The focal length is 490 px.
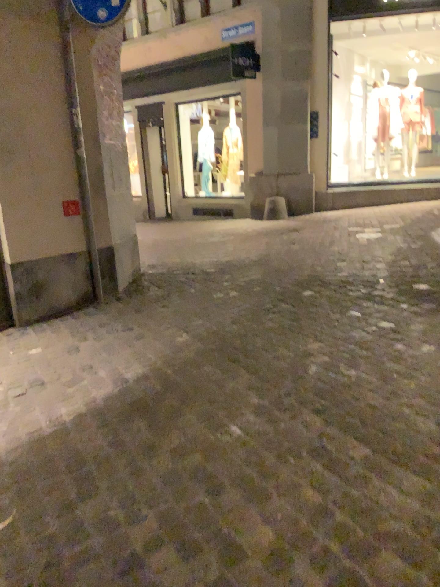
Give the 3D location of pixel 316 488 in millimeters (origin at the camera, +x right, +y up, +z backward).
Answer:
(359, -743, -1799)

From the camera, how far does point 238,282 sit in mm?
4273

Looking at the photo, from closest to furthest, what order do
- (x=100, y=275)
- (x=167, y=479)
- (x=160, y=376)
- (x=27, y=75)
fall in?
(x=167, y=479) < (x=160, y=376) < (x=27, y=75) < (x=100, y=275)

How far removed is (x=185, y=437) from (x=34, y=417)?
0.94 meters

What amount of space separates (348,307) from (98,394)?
1.79m

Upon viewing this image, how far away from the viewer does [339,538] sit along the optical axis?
1574 mm

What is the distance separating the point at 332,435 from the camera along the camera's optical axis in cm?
207

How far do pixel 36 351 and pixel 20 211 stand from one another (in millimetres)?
1106

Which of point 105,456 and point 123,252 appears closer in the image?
point 105,456

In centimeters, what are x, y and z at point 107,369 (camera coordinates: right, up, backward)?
(-70, -51, -305)

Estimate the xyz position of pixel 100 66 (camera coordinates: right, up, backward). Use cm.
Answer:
(-101, 188, -414)

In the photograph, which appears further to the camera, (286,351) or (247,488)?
(286,351)

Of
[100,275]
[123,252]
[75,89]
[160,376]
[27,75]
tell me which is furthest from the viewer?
[123,252]

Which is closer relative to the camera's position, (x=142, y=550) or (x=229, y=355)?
(x=142, y=550)

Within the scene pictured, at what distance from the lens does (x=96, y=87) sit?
4.08 metres

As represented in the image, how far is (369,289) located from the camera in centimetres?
370

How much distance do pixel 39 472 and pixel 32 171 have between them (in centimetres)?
245

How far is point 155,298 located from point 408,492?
2.84 m

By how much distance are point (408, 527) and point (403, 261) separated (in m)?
2.88

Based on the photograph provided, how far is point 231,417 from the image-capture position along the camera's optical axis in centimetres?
232

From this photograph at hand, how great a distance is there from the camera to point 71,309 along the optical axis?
4184mm

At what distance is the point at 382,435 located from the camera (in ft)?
6.68

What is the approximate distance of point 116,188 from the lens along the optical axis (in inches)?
178
